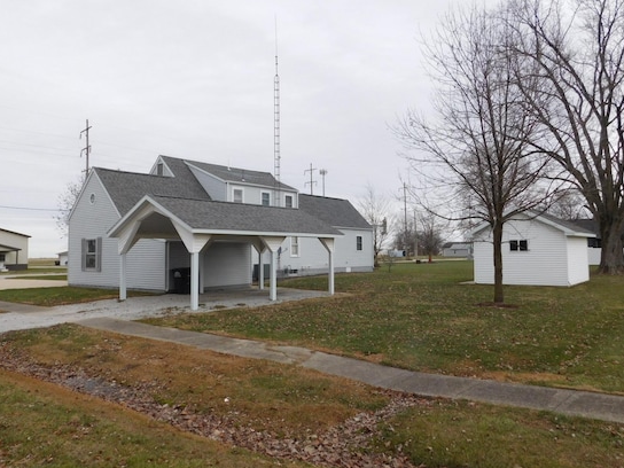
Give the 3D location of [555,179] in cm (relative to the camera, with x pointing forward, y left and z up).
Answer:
(1511, -794, 178)

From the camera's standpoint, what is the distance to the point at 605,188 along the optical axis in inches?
1180

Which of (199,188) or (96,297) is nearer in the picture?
(96,297)

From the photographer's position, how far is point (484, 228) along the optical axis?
23.9 metres

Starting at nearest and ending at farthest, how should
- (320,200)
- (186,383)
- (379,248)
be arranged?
1. (186,383)
2. (320,200)
3. (379,248)

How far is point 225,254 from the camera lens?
22115 millimetres

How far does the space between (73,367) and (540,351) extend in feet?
28.1

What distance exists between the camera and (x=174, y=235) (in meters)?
18.6

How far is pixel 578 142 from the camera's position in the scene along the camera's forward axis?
27573 millimetres

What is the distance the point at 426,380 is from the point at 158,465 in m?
4.21

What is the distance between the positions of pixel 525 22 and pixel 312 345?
62.7 feet

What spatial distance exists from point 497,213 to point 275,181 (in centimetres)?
1754

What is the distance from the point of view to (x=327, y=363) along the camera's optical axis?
8.21 meters

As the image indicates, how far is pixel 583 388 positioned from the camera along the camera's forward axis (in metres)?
6.59

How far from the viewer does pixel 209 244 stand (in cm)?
2051

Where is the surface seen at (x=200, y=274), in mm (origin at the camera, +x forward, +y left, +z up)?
(20667, 4894, -1776)

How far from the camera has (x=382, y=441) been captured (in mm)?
5215

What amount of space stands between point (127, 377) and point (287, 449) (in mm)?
3726

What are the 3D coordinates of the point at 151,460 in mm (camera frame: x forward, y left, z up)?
(4561, 1525, -2158)

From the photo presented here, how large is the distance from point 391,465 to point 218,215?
12.4 metres

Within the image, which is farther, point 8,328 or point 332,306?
point 332,306

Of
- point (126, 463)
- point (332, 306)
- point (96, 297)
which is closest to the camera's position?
point (126, 463)

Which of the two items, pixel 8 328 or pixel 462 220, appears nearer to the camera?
pixel 8 328
